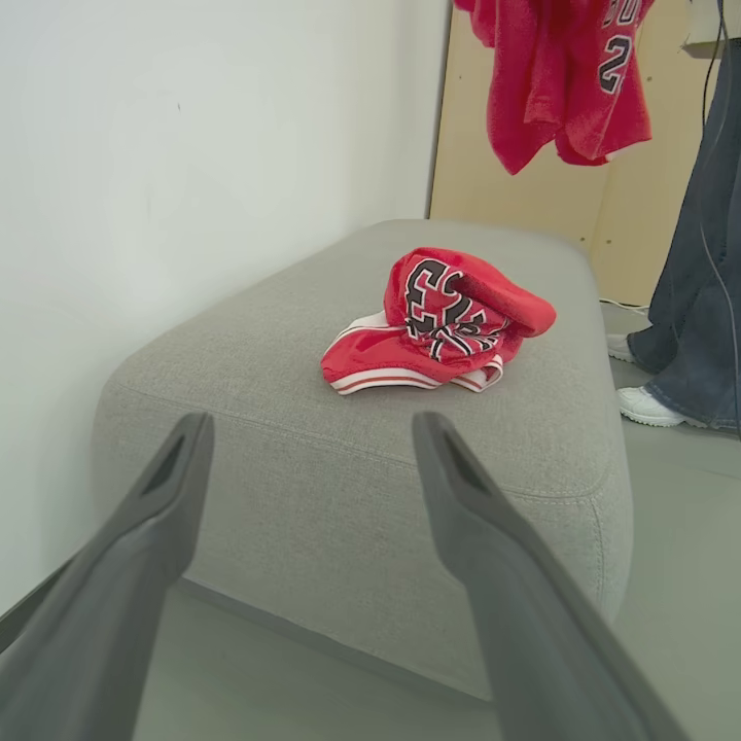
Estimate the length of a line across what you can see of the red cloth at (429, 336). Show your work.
Physical span ≈ 13.1 cm
Edges: (383, 300), (490, 385)
Span in pixels = √((490 − 383)² + (385 − 300)²) = 137 px
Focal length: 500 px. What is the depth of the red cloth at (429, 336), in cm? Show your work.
Depth = focal length × physical span / span in pixels = 500 × 13.1 / 137 = 47.8 cm
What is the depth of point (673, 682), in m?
0.562
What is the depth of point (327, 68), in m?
0.978
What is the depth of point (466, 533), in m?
0.077
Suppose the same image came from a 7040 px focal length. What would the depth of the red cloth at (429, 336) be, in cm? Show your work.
Depth = focal length × physical span / span in pixels = 7040 × 13.1 / 137 = 673.2 cm
